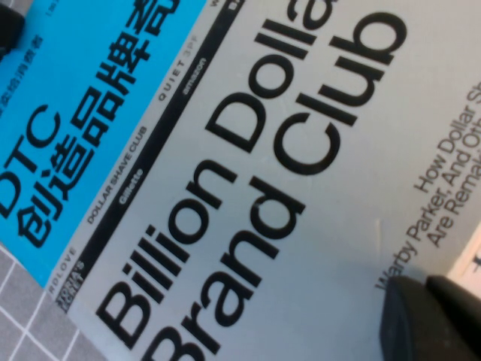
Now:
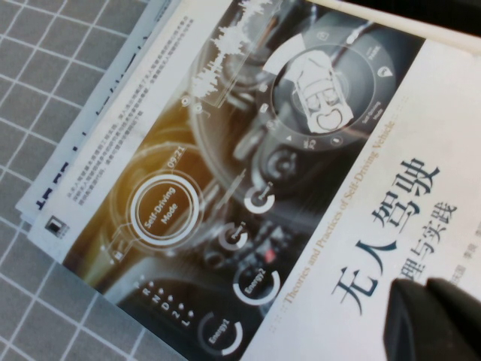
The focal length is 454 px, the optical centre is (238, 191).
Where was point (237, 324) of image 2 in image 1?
out of view
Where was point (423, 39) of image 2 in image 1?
out of view
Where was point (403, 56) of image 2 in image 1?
out of view
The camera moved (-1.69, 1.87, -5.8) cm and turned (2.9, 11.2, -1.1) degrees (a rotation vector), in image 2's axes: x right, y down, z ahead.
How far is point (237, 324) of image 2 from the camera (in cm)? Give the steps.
Match in image 1: out of view, so can't triangulate
Depth by eye ≈ 20.4 cm
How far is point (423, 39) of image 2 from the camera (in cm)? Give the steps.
Match in image 1: out of view, so can't triangulate
Depth by eye ≈ 22.2 cm
